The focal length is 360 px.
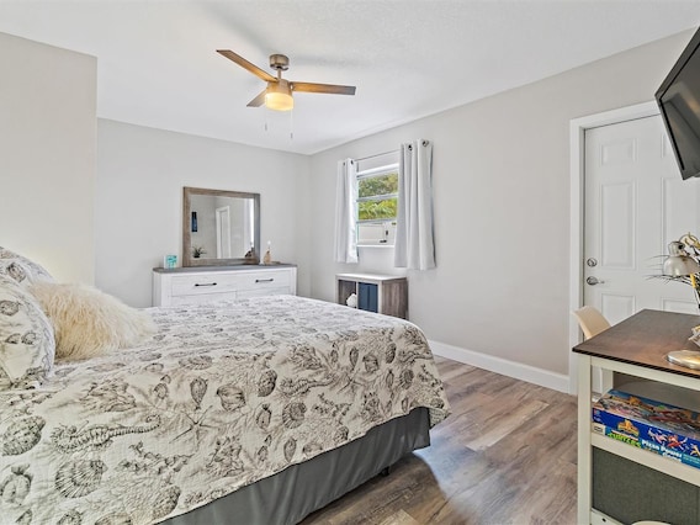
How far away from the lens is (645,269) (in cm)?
246

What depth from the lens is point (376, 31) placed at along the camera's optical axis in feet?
7.77

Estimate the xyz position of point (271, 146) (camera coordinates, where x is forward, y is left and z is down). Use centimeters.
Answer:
(520, 110, -166)

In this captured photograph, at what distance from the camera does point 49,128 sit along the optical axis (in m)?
2.62

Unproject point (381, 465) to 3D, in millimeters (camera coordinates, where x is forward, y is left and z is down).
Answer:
(1804, -161, 1015)

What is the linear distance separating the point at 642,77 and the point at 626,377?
6.79 ft

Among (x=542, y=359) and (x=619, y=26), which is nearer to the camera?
(x=619, y=26)

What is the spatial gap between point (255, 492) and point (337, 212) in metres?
3.81

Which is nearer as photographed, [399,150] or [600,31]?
[600,31]

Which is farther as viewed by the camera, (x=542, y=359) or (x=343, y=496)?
(x=542, y=359)

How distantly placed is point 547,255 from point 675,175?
37.8 inches

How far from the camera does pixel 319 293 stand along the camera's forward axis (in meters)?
5.51

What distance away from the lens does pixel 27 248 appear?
8.39 ft

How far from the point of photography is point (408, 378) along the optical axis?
6.25 feet

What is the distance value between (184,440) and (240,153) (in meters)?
4.44

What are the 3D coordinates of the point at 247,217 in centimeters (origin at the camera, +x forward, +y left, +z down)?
(514, 143, -63)

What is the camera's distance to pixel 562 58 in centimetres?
263

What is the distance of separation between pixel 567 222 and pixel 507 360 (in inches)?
51.6

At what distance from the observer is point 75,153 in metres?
2.71

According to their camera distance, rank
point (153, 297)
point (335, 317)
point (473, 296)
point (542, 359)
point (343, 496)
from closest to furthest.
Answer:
point (343, 496) < point (335, 317) < point (542, 359) < point (473, 296) < point (153, 297)

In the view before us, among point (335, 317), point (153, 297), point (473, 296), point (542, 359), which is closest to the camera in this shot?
point (335, 317)

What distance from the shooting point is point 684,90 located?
1.43 meters

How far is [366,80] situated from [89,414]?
297cm
